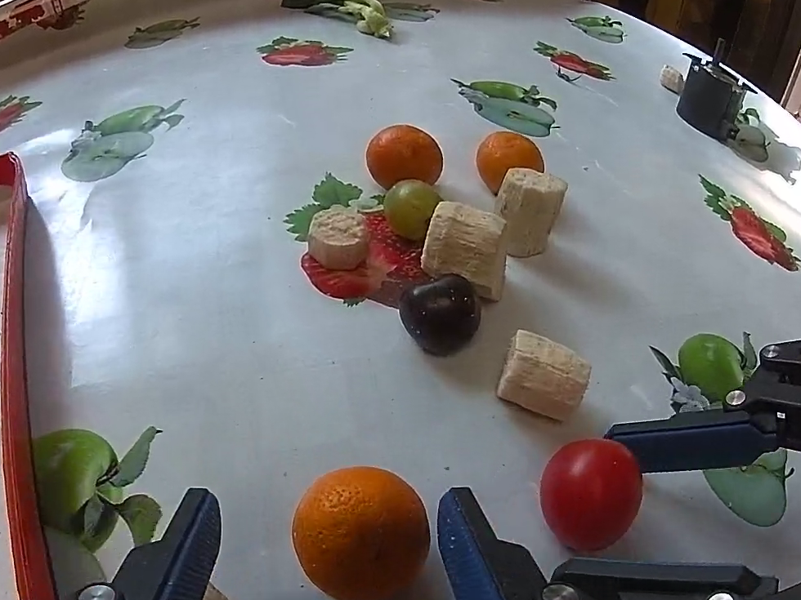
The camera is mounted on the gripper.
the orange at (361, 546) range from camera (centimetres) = 11.1
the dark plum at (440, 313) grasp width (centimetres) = 2.8
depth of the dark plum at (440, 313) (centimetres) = 16.4
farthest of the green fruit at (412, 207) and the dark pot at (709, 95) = dark pot
